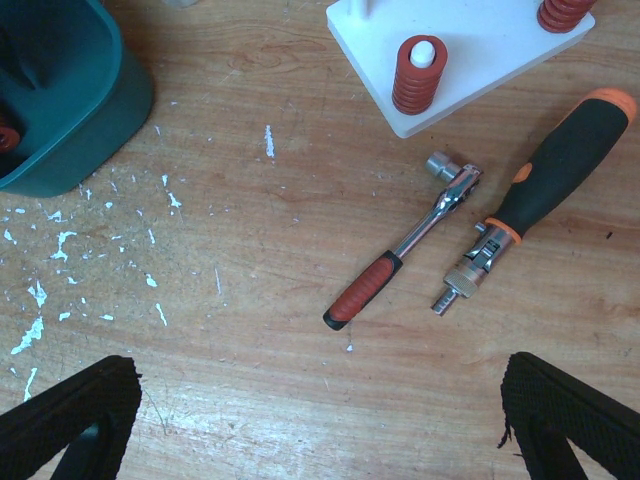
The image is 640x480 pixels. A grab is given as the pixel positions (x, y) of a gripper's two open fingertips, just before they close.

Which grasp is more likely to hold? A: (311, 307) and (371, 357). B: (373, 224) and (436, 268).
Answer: B

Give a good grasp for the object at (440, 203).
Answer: [[379, 234], [423, 263]]

